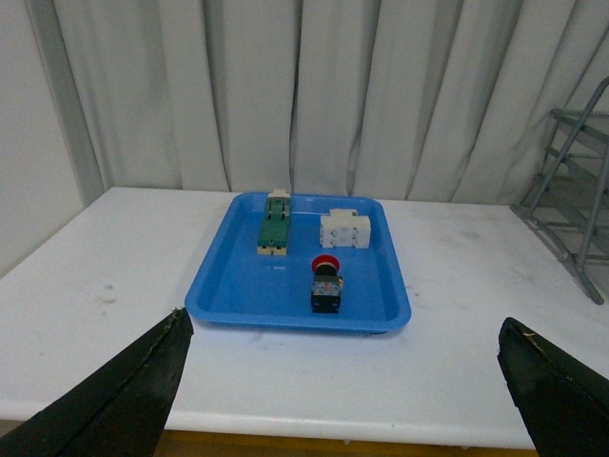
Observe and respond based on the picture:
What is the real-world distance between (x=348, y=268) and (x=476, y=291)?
18.0 centimetres

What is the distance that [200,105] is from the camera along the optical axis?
2.113 ft

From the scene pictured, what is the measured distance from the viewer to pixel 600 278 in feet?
1.842

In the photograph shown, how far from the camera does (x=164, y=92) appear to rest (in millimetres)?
644

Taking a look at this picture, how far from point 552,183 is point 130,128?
0.748m

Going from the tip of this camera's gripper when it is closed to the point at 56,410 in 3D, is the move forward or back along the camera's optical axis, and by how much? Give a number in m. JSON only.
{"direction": "back", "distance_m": 0.037}

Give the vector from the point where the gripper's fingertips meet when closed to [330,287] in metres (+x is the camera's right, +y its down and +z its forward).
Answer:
(0.024, 0.044, 0.372)

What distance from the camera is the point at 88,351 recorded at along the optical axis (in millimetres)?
419

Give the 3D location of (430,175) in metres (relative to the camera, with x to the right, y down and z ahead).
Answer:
(0.240, -0.112, 0.720)

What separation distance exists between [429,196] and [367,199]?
0.148 meters

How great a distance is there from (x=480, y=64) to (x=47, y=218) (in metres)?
0.744

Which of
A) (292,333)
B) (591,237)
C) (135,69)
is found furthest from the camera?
(135,69)

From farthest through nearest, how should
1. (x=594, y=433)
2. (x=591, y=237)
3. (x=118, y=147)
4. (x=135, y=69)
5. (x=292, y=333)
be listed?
(x=118, y=147) > (x=135, y=69) > (x=591, y=237) > (x=292, y=333) > (x=594, y=433)

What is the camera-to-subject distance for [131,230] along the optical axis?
63.2 centimetres

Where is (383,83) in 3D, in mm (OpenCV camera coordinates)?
(129, -245, 613)

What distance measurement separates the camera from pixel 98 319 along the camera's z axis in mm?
461

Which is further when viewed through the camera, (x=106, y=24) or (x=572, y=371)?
(x=106, y=24)

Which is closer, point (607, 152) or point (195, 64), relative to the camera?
point (607, 152)

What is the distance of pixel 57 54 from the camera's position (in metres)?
0.598

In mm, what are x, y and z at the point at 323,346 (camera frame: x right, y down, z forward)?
(22, 128, 434)

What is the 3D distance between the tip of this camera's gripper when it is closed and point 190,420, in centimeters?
31.7

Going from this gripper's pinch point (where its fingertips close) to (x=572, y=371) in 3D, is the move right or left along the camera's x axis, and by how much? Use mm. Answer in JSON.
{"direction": "right", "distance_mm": 46}

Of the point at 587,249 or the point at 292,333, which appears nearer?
the point at 292,333

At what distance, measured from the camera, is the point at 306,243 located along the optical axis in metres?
0.615

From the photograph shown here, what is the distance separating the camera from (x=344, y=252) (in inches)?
23.40

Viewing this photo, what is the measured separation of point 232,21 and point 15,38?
0.307 metres

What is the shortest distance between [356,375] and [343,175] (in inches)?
16.19
